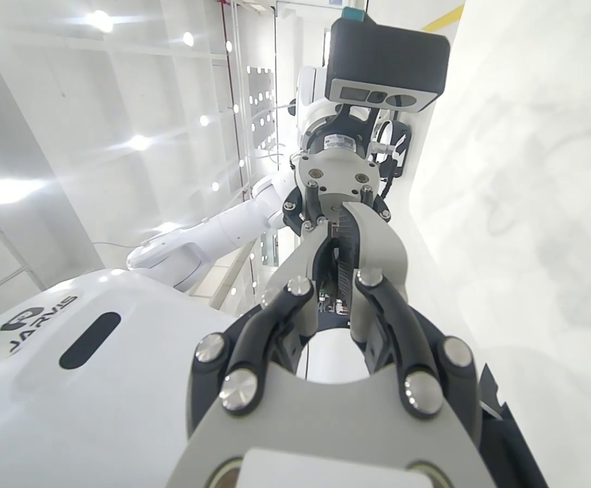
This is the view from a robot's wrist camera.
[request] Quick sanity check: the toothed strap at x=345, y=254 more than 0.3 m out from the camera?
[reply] No
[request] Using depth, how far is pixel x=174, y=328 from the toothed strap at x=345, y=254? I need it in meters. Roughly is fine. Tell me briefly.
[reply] The toothed strap at x=345, y=254 lies at a distance from pixel x=174, y=328 of about 0.4 m.
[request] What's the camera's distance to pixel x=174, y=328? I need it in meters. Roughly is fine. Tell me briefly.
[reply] Seen from the camera, pixel x=174, y=328 lies at a depth of 0.4 m.
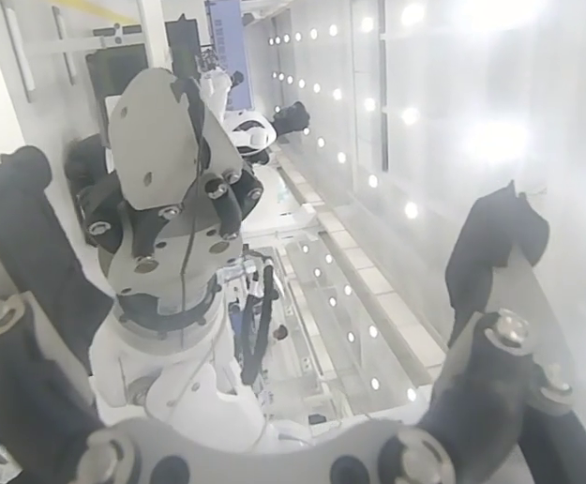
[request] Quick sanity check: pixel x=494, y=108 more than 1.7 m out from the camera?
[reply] Yes
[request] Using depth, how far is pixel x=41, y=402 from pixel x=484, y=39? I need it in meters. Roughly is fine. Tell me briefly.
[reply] Pixel x=484, y=39 lies at a distance from pixel x=41, y=402 of about 4.8 m.
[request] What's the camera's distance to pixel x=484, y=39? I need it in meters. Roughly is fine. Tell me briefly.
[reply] Seen from the camera, pixel x=484, y=39 lies at a depth of 4.0 m.
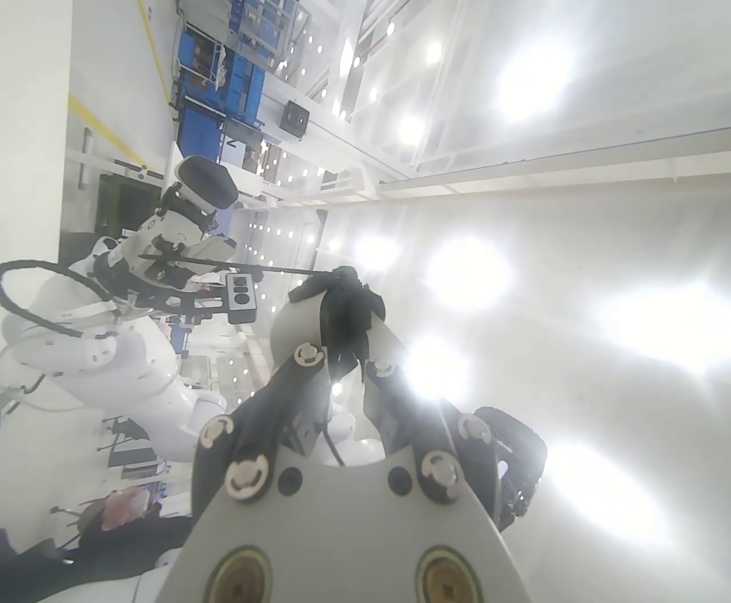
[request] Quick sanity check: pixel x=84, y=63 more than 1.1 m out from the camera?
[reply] Yes
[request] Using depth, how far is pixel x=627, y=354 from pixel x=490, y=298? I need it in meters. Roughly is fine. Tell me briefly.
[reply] Pixel x=490, y=298 lies at a distance from pixel x=627, y=354 of about 0.9 m.
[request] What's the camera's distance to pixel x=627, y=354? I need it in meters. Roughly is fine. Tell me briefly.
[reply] Seen from the camera, pixel x=627, y=354 lies at a depth of 1.6 m.
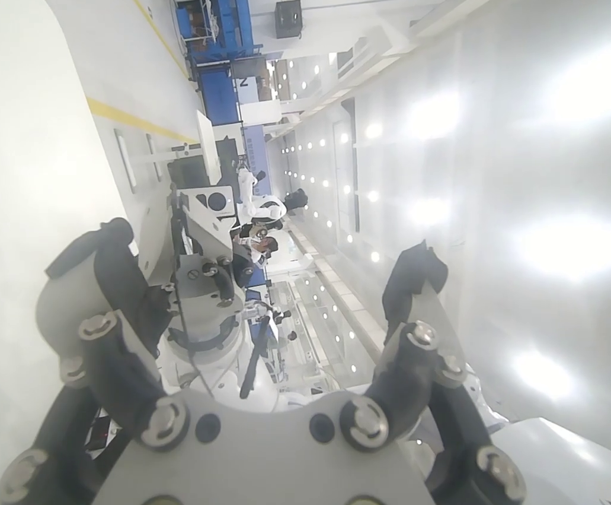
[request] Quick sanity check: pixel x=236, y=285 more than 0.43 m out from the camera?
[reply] No
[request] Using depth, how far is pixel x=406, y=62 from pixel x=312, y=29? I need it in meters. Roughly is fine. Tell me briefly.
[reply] Pixel x=312, y=29 lies at a distance from pixel x=406, y=62 of about 1.7 m.
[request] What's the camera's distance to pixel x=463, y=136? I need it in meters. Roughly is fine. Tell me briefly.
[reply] Seen from the camera, pixel x=463, y=136 lies at a depth of 3.5 m.
